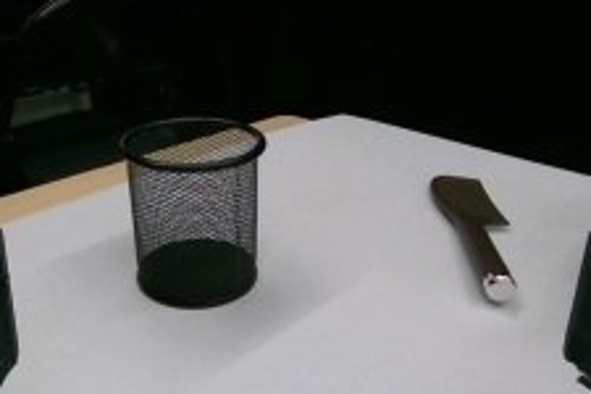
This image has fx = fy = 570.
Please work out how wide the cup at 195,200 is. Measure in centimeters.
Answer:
7.6cm
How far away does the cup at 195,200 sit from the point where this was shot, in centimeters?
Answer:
32.9cm
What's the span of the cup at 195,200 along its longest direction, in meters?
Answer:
0.125m
